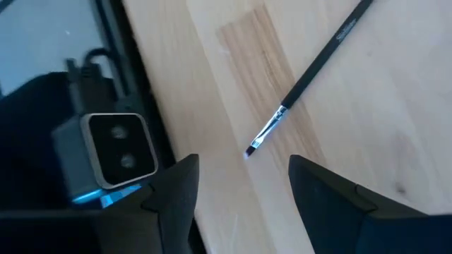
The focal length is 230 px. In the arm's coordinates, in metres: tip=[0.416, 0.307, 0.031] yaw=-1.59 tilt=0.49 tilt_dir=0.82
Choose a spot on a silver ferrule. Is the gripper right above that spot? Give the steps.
Silver ferrule: at (278, 115)
Spot straight below the gripper: (263, 153)
Error right in the picture ~ 0.009 m
Error up in the picture ~ 0.024 m
Picture right, in the arm's axes = (cos(yaw), sin(yaw)) = (cos(-1.59), sin(-1.59)) = (-0.019, -1.000)
Picture up, in the arm's axes = (-sin(yaw), cos(yaw)) = (1.000, -0.019)
Move = error right * picture right + error up * picture up = 0.009 * (-0.019, -1.000) + 0.024 * (1.000, -0.019) = (0.024, -0.009) m
Target = tip + move = (0.416, 0.307) + (0.024, -0.009) = (0.440, 0.298) m
Distance to move = sqrt(0.024**2 + (-0.009)**2) = 0.026 m
Lined up (within 0.02 m)? 0.026 >= 0.02, so no
